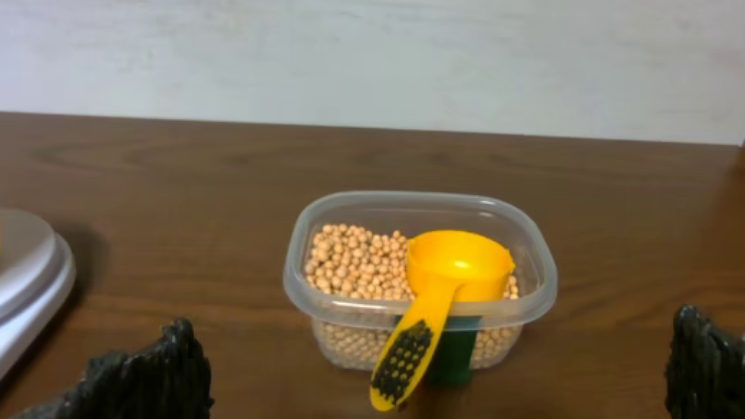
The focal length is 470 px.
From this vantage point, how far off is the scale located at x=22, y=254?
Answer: Around 29.4 cm.
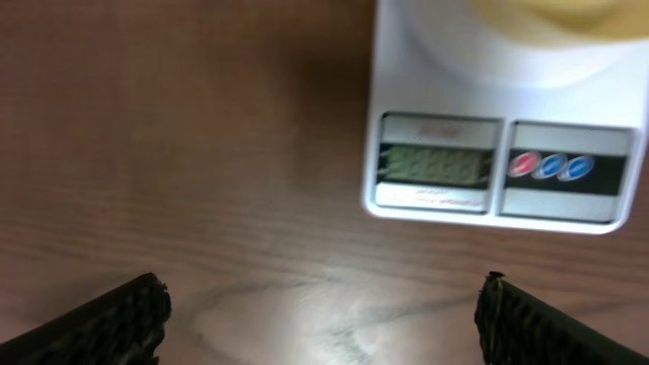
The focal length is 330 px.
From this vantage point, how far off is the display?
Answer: Around 19.0 cm.
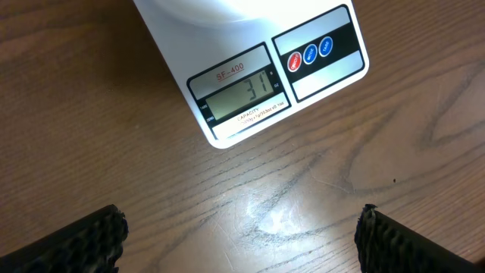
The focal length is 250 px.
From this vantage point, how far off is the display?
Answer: Around 19.3 cm.
